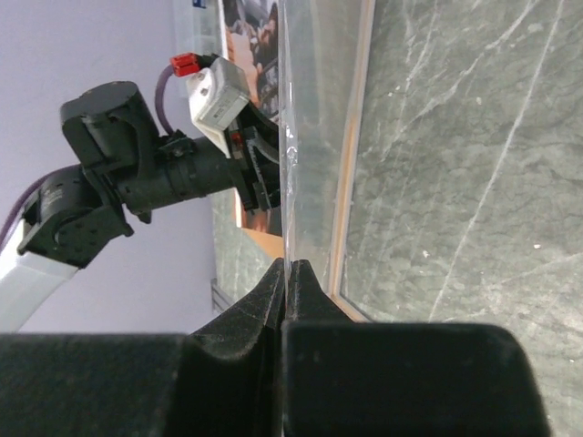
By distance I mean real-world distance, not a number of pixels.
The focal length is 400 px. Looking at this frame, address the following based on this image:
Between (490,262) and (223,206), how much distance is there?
59.9 centimetres

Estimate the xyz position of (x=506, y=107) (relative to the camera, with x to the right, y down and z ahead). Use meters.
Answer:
(0.144, -0.074, 0.257)

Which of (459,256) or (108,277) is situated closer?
(459,256)

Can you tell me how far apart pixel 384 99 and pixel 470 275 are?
17.3 cm

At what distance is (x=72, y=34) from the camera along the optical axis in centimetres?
73.9

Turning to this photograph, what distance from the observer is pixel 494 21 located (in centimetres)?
25.7

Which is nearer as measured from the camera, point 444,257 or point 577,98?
point 577,98

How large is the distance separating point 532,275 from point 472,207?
0.208ft

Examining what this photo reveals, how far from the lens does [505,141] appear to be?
260 mm

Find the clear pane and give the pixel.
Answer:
(302,137)

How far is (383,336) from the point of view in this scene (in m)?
0.033

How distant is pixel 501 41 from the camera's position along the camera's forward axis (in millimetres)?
254

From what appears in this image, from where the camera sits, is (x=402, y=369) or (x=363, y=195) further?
(x=363, y=195)

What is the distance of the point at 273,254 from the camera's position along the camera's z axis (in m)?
0.613

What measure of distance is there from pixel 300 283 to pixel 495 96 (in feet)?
0.749

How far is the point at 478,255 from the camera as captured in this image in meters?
0.289

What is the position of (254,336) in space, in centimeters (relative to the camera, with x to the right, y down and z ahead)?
(-0.7, 2.2, 7.5)

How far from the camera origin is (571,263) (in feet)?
0.759
